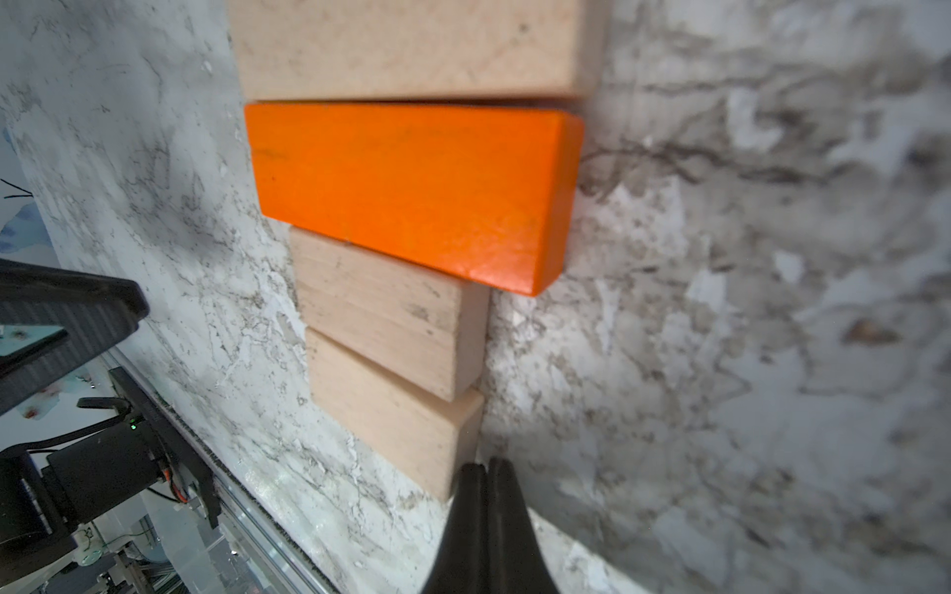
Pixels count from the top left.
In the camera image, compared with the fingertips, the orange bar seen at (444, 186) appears higher.
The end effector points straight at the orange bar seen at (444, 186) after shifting 7 millimetres left and 77 millimetres up.
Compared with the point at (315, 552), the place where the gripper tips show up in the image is higher.
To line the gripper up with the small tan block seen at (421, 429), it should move 15 millimetres left and 21 millimetres up.
